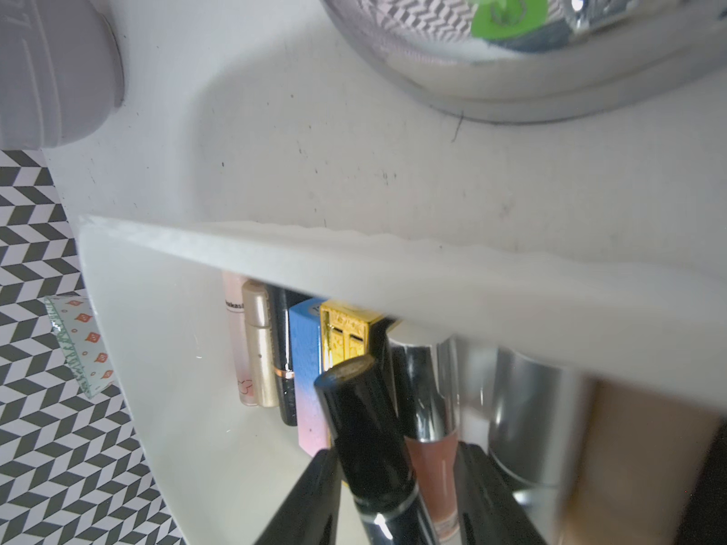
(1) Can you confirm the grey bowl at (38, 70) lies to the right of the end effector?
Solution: Nope
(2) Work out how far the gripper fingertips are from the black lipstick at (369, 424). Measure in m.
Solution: Approximately 0.016 m.
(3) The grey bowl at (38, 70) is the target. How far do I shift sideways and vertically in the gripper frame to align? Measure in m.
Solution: The gripper should go 0.188 m to the left and 0.110 m up.
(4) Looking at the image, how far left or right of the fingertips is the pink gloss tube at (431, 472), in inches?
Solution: Around 0.5 in to the right.
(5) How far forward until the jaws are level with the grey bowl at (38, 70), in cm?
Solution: 13.0 cm or so.
